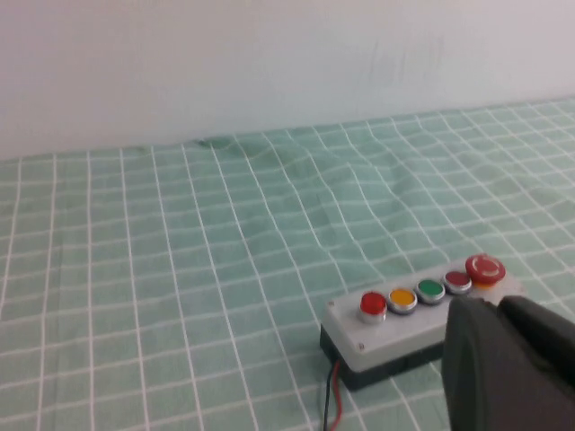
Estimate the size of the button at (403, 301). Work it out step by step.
Real span: about 2.6 cm
Edge pixels: (389, 301), (417, 301)
Apparent span = 417 - 389 = 28 px
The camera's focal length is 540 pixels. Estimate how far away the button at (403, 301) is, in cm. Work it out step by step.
Depth = focal length * real span / apparent span = 540 * 2.6 / 28 = 50.1 cm
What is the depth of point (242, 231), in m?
0.71
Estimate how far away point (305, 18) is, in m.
0.80
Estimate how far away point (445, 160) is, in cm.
84.1
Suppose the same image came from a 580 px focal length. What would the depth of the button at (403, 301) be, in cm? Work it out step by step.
Depth = focal length * real span / apparent span = 580 * 2.6 / 28 = 53.9 cm
